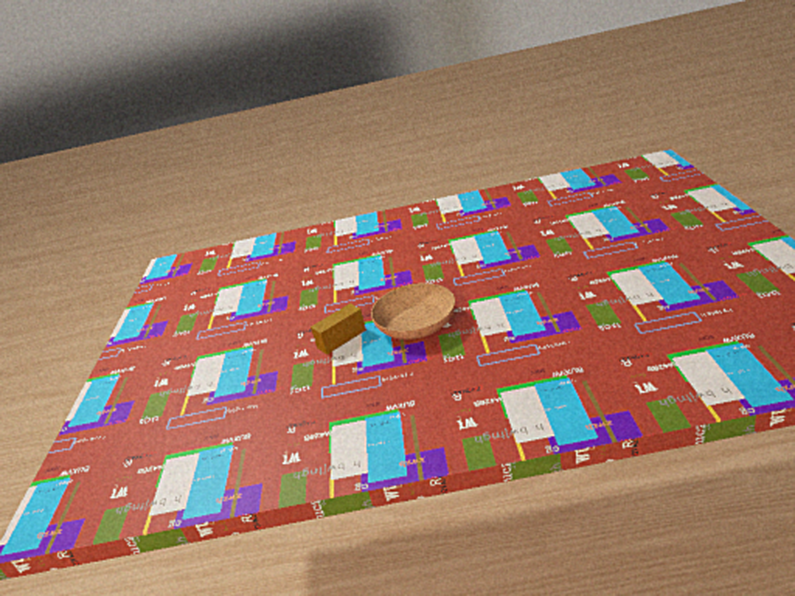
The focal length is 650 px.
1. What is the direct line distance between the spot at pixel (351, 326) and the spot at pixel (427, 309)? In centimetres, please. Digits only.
11.2
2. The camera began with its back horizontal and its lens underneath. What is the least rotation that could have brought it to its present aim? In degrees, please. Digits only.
59
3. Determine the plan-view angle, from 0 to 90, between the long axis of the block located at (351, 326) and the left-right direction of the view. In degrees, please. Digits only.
40
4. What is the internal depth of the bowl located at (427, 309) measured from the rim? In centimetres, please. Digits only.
2.6
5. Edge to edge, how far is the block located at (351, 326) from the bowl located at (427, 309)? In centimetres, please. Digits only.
1.4
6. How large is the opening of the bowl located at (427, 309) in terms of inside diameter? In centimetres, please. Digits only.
11.4
